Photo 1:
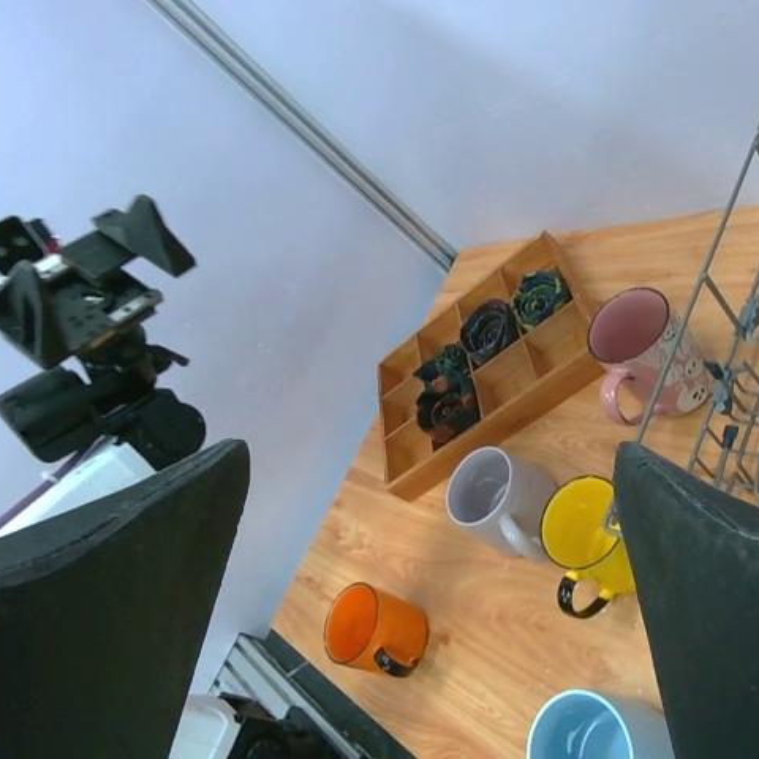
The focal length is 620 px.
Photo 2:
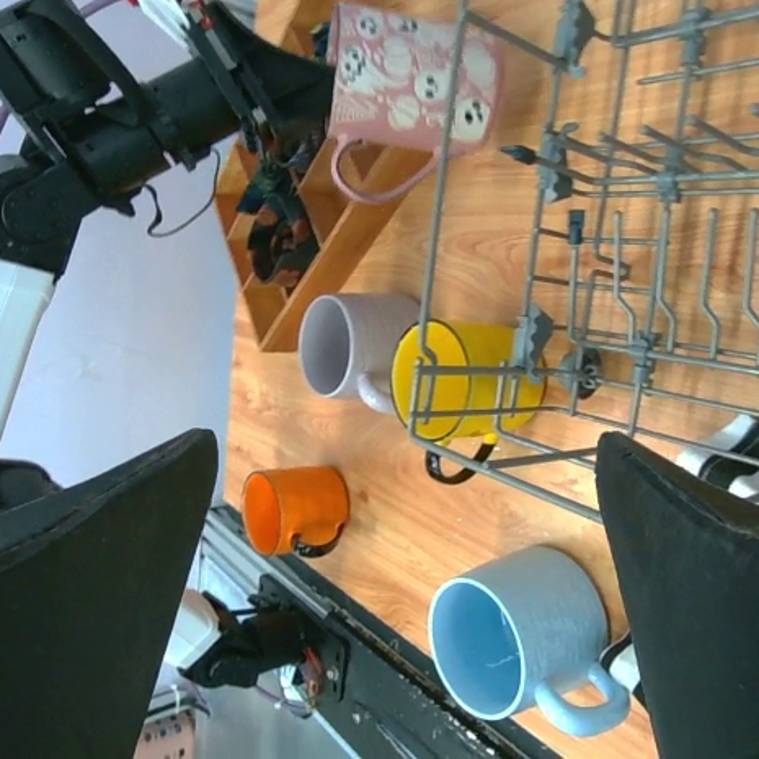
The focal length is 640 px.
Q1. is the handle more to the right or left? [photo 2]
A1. right

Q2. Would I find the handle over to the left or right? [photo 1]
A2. right

